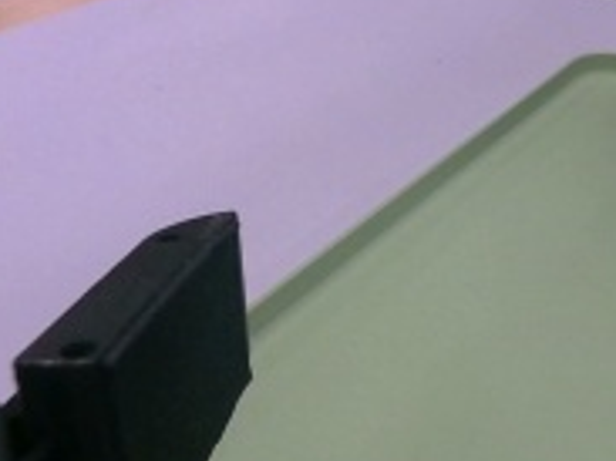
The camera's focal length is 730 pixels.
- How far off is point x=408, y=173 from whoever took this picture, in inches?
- 14.7 in
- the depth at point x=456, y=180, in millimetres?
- 359 mm
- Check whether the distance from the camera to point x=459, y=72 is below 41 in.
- yes
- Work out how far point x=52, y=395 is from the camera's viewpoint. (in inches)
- 2.6 in
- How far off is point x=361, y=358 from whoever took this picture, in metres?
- 0.277 m
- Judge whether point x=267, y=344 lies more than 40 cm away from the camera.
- no
